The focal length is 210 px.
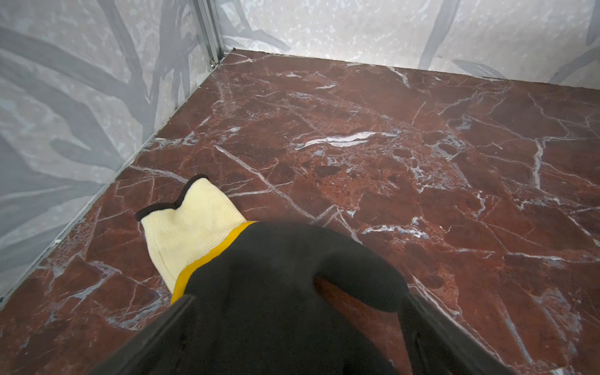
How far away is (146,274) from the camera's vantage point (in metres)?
0.160

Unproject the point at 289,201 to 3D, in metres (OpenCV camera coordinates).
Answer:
(-0.008, 0.013, 0.198)

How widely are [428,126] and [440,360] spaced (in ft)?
0.836

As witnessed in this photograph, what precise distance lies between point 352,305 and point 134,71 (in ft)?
1.200

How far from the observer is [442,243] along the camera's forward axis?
175 mm

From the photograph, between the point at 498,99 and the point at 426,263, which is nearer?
the point at 426,263

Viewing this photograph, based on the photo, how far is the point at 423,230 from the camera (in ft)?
0.598

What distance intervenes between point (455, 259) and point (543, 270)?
0.066 meters

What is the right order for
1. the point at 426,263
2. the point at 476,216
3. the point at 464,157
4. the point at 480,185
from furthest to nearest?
the point at 464,157 → the point at 480,185 → the point at 476,216 → the point at 426,263

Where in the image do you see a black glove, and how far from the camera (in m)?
(276, 276), 0.135 m

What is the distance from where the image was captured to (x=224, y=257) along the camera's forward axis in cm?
15.3

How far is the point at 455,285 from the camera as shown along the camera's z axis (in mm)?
157

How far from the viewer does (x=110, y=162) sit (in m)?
0.271

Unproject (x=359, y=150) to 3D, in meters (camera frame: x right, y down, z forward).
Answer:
(0.069, -0.038, 0.237)

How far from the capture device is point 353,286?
0.130 meters

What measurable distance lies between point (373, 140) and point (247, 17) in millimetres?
318

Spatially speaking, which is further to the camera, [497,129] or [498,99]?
[498,99]

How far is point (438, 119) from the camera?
0.884 feet
